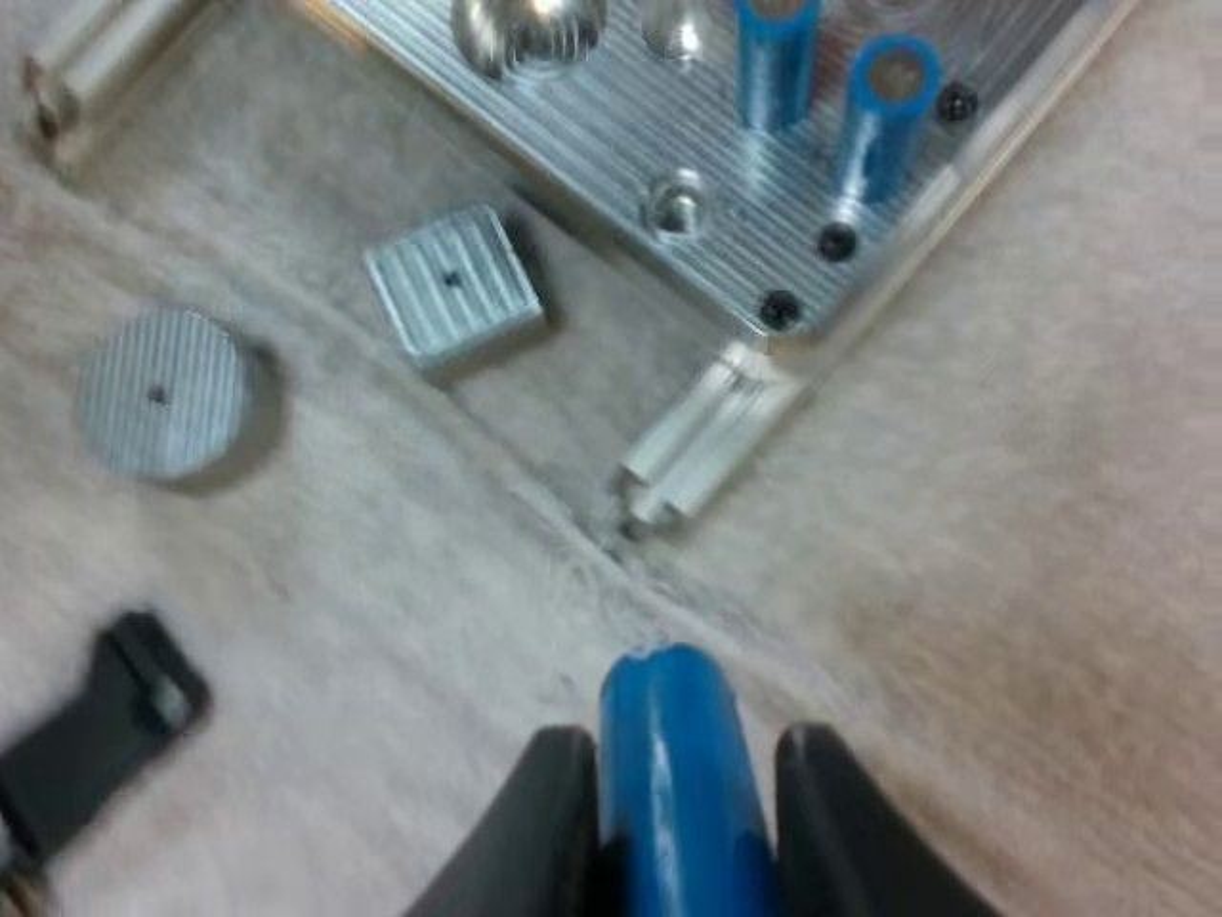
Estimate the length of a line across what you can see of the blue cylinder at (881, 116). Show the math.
Physical span ≈ 1.7 cm
Endpoints: (845, 108), (923, 127)
Span in pixels = √((923 − 845)² + (127 − 108)²) = 80 px
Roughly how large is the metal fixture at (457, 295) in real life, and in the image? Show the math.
Physical span ≈ 4.0 cm
Endpoints: (424, 229), (488, 357)
Span in pixels = √((488 − 424)² + (357 − 229)²) = 143 px
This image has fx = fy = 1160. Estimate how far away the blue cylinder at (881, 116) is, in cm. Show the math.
Distance = focal length × physical span ÷ span in pixels = 1160 × 1.7 ÷ 80 = 24.6 cm
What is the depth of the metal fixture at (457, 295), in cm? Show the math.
Distance = focal length × physical span ÷ span in pixels = 1160 × 4.0 ÷ 143 = 32.4 cm
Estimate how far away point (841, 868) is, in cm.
8.2
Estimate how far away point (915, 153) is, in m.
0.287
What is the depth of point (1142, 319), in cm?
33.3
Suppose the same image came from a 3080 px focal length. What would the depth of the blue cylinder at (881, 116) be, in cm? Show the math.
Distance = focal length × physical span ÷ span in pixels = 3080 × 1.7 ÷ 80 = 65.5 cm
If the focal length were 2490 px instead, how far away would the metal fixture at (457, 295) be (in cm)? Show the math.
Distance = focal length × physical span ÷ span in pixels = 2490 × 4.0 ÷ 143 = 69.7 cm
